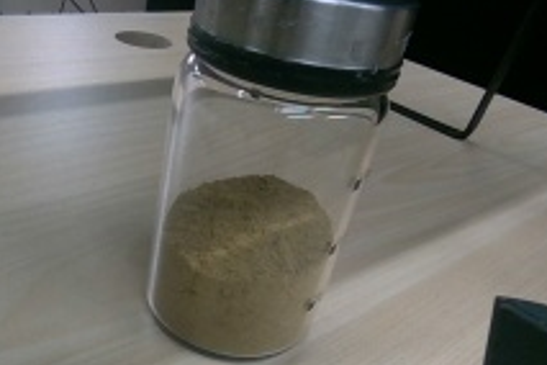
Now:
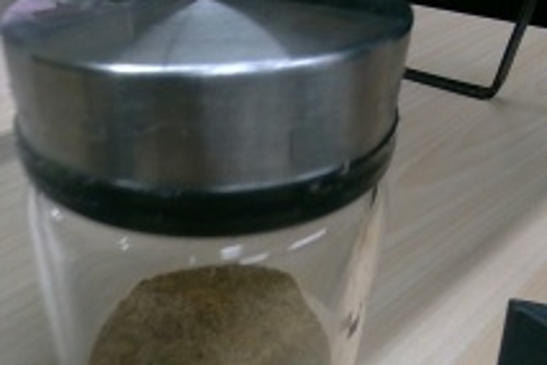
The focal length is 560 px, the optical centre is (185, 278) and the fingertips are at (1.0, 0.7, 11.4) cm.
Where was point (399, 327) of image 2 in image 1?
[371, 264]
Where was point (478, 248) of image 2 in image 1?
[436, 229]
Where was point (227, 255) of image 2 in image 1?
[292, 115]
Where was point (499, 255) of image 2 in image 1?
[450, 236]
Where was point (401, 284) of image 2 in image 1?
[376, 240]
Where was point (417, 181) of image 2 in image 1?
[396, 181]
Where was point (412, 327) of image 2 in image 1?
[380, 265]
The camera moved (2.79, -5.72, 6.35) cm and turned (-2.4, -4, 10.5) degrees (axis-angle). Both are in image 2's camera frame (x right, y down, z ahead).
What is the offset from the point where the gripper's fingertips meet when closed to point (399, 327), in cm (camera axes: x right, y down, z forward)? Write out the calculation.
In image 1: (371, 264)
Lens distortion: small
Corrected for the turn = (371, 264) rotated by (2.4, 4, -10.5) degrees = (408, 202)
Shift in y = 202 - 327 = -125 px
Pixels from centre = 202 - 278 = -76 px
Depth = (focal length · move down - pixels from centre · move ahead) / shift = (560 · (-5.72) - (-76) · 6.35) / (-125) = (-3203.2 - (-482.6)) / (-125) = -2720.6 / (-125) = 21.8 cm
Right of the camera = (x - centre x) · depth / focal length = (399 - 185) · 21.8 / 560 = 8.3 cm
Down from the camera = (y - centre y) · depth / focal length = (327 - 278) · 21.8 / 560 = 1.9 cm
From the fingertips = (right, down, depth) - fingertips = (8.3, 1.9, 21.8) - (1.0, 0.7, 11.4) = (7.3, 1.2, 10.4) cm
Between the fingers? no
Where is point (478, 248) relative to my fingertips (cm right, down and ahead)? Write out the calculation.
In image 1: (436, 229)
Lens distortion: small
Corrected for the turn = (436, 229) rotated by (2.4, 4, -10.5) degrees = (470, 153)
Shift in y = 153 - 248 = -95 px
Pixels from centre = 153 - 278 = -125 px
Depth = (focal length · move down - pixels from centre · move ahead) / shift = (560 · (-5.72) - (-125) · 6.35) / (-95) = (-3203.2 - (-793.75)) / (-95) = -2409.45 / (-95) = 25.4 cm
Right of the camera = (x - centre x) · depth / focal length = (478 - 185) · 25.4 / 560 = 13.3 cm
Down from the camera = (y - centre y) · depth / focal length = (248 - 278) · 25.4 / 560 = -1.4 cm
From the fingertips = (right, down, depth) - fingertips = (13.3, -1.4, 25.4) - (1.0, 0.7, 11.4) = (12.3, -2.1, 14.0) cm
Between the fingers? no
